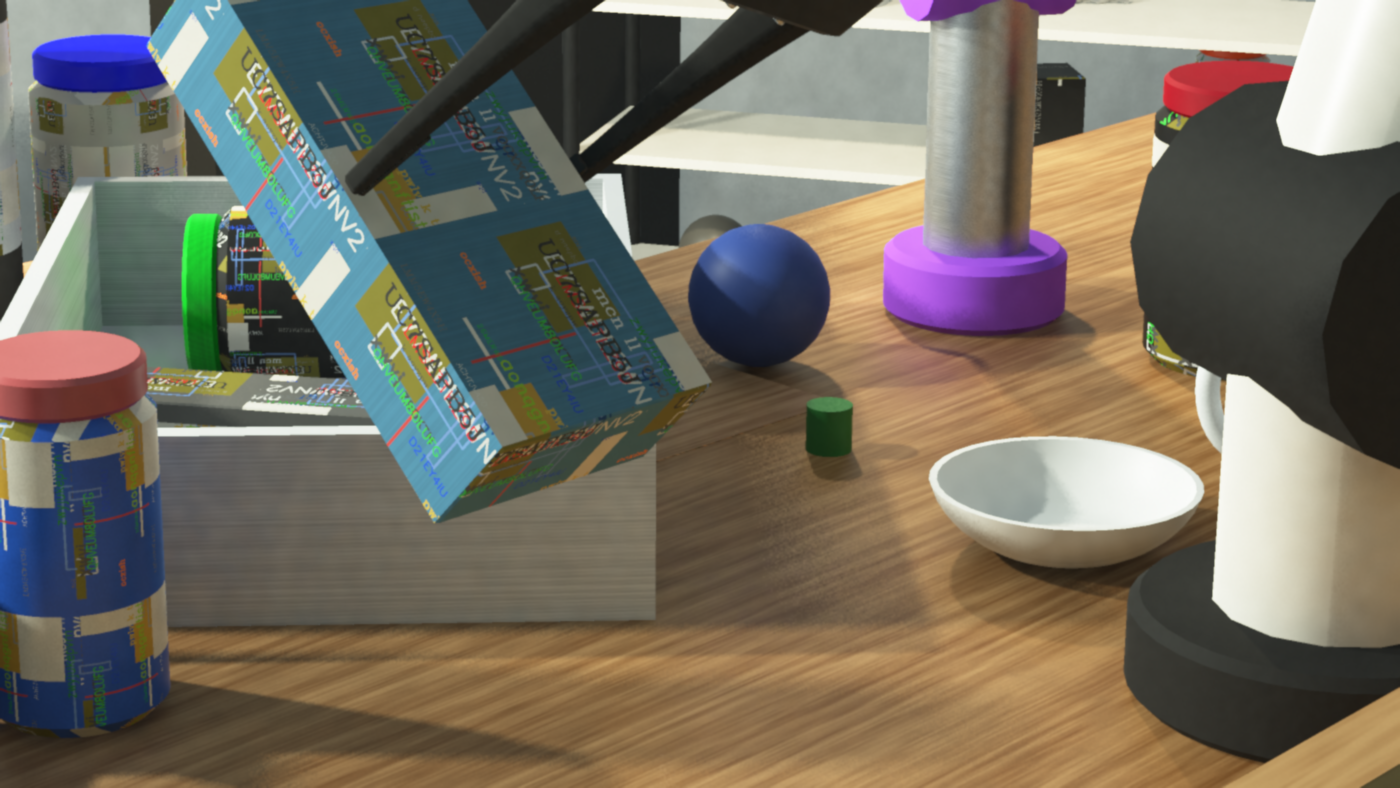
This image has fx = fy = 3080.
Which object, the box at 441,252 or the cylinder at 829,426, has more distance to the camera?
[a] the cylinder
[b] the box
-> a
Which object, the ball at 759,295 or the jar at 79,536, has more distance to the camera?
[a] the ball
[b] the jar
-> a
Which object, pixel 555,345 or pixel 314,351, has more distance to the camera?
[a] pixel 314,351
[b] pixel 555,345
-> a
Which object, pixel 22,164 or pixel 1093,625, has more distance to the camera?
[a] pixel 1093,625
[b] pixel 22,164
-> b
